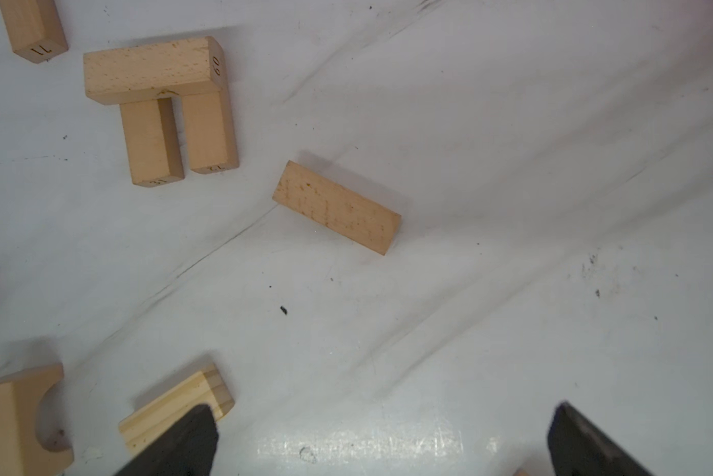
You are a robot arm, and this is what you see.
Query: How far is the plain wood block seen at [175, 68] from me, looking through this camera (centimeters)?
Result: About 19.6 cm.
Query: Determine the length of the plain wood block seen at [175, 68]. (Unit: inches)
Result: About 3.1 in.
